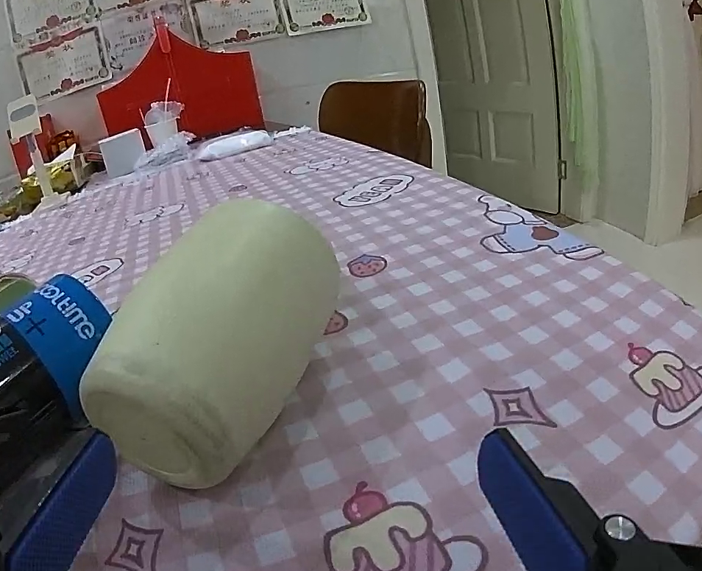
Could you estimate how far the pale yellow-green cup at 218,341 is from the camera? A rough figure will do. 14 cm
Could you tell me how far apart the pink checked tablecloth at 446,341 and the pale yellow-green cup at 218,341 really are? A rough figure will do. 12 cm
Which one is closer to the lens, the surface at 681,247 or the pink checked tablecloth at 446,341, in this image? The pink checked tablecloth at 446,341
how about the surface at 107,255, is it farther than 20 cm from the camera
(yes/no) Yes
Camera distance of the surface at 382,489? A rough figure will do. 15 cm
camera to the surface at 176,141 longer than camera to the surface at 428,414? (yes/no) Yes
